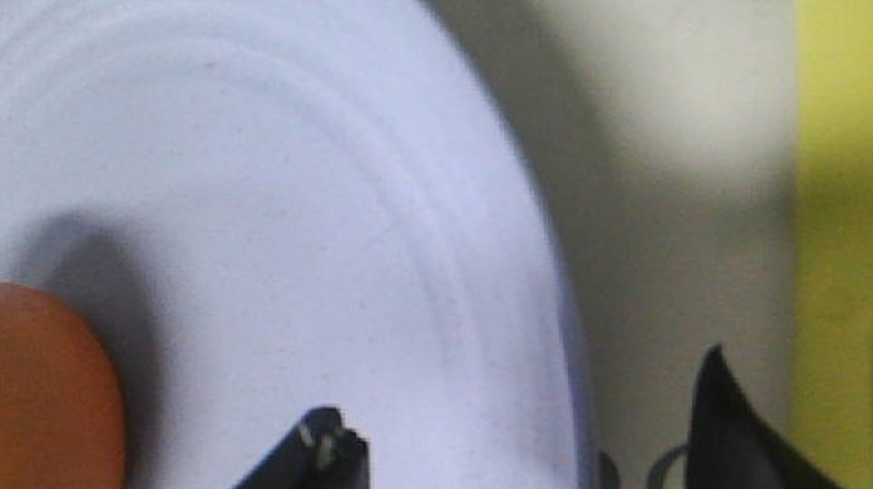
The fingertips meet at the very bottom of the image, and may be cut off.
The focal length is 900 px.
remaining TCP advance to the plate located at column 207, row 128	94 mm
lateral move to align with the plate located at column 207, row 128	left by 69 mm
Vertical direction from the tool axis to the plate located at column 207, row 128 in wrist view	up
